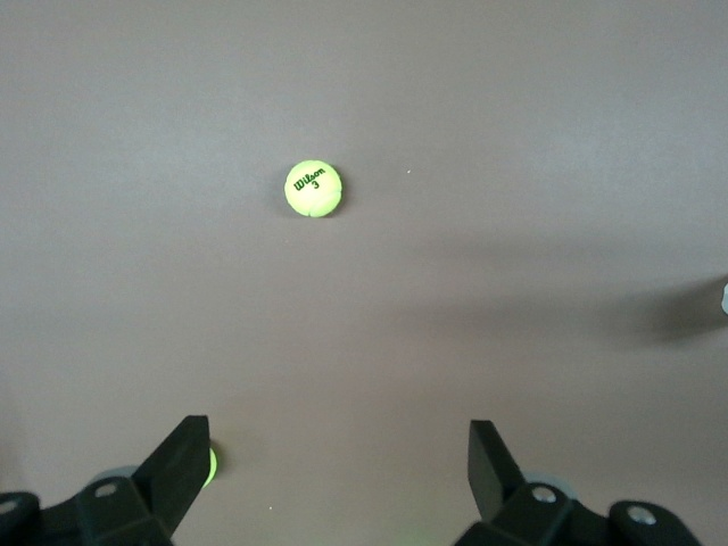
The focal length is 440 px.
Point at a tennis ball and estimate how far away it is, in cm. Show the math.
Pixel: (312, 188)
Opposite edges: (284, 188), (341, 188)
Apparent size = 341 - 284 = 57 px
Actual size ≈ 6.8 cm
Distance from the camera = focal length · actual size / apparent size = 440 · 6.8 / 57 = 52.5 cm
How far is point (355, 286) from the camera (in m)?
0.60
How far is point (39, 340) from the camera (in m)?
0.61
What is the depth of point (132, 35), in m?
0.54
